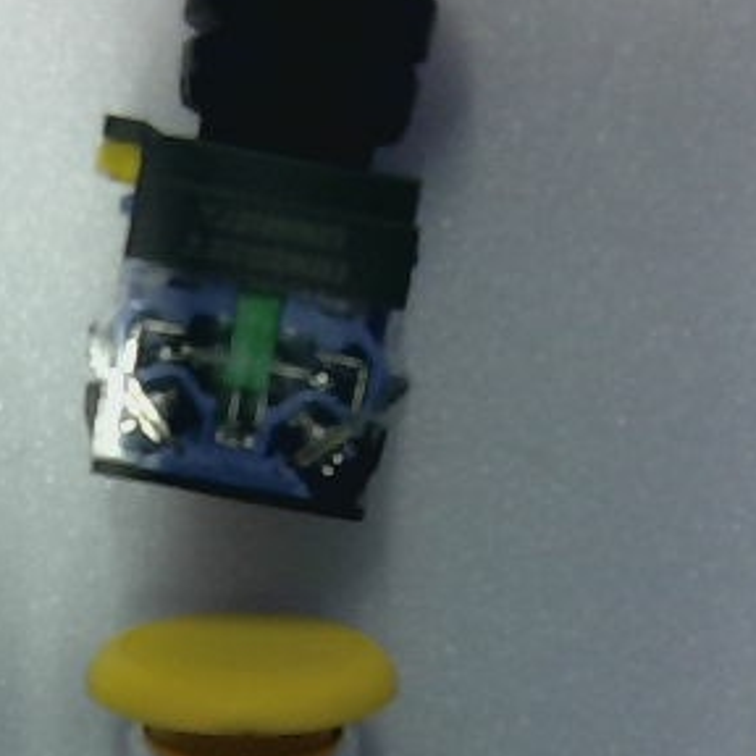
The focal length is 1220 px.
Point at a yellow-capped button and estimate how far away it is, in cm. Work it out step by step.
Position in the image: (203, 675)
Edges: (90, 674), (395, 674)
Apparent span = 395 − 90 = 305 px
Real span ≈ 4.0 cm
Distance = focal length × real span ÷ apparent span = 1220 × 4.0 ÷ 305 = 16.0 cm
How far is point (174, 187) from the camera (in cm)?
13.6
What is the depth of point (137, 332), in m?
0.14
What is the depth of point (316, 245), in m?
0.14
